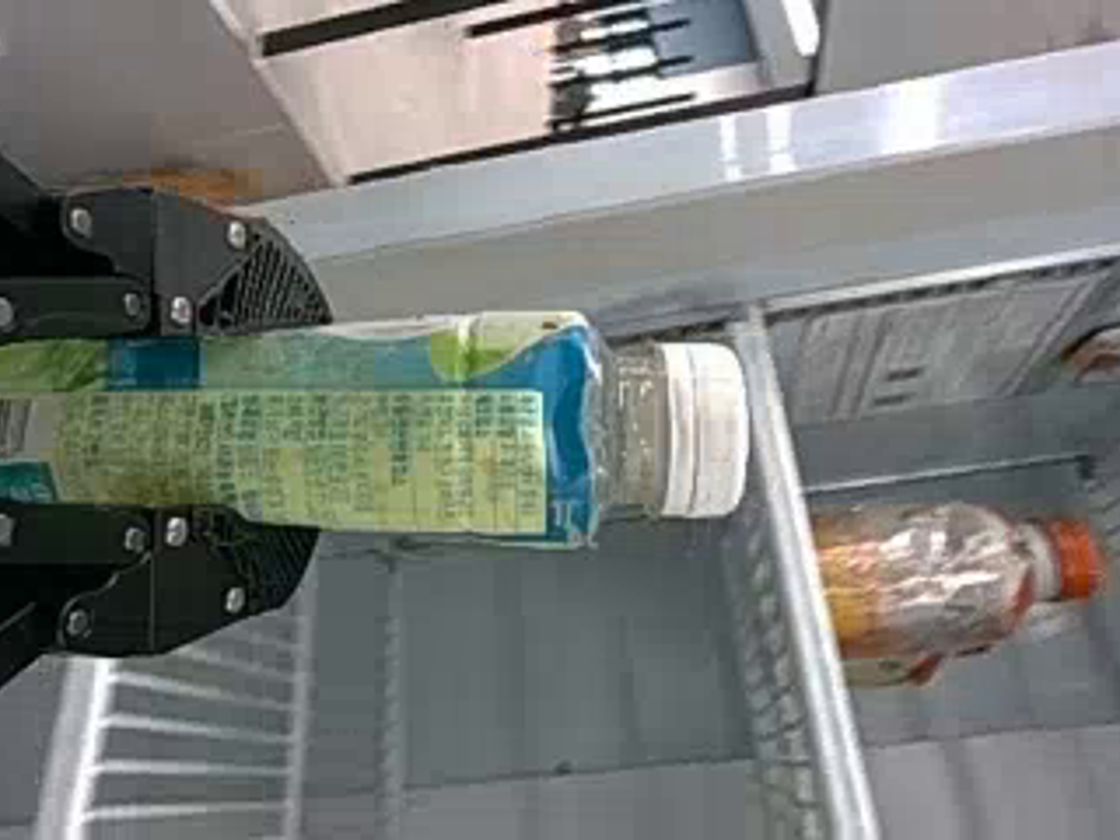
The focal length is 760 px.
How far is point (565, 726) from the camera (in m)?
0.605
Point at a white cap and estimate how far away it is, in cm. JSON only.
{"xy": [701, 372], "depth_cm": 14.1}
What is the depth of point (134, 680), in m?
0.326
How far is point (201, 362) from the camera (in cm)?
14.9
